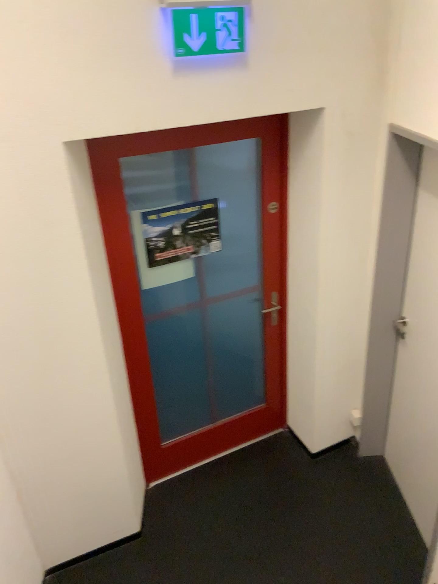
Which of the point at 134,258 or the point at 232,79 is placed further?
the point at 134,258

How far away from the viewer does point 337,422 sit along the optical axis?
10.0ft

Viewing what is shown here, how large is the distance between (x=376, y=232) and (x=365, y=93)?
0.68 m

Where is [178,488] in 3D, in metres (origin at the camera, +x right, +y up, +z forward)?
(-0.24, -1.23, 2.93)

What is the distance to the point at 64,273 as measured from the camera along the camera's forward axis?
1927 mm

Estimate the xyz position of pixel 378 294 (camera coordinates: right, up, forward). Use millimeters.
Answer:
(869, -47, 2619)

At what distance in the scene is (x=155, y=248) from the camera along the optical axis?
2.46m

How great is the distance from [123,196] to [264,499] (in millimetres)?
1896

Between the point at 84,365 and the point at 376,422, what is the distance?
5.73ft

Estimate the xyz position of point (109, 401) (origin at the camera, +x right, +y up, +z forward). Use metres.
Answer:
(-0.51, -0.55, 2.29)

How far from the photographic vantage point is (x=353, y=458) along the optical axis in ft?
10.00

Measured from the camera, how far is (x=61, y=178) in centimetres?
179

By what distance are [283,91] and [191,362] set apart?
2.12m

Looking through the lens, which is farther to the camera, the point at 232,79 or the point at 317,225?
the point at 317,225

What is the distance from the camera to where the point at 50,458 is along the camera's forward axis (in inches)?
87.4

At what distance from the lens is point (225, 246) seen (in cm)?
271

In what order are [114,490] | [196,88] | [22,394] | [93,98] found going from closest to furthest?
[93,98] < [196,88] < [22,394] < [114,490]

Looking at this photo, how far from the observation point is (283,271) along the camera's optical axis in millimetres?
2795

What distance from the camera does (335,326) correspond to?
9.12 feet

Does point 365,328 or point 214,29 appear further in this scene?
point 365,328

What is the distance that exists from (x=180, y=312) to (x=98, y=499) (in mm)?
1046

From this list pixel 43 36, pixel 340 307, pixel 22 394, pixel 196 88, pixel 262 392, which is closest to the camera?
pixel 43 36

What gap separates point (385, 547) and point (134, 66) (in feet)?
8.38
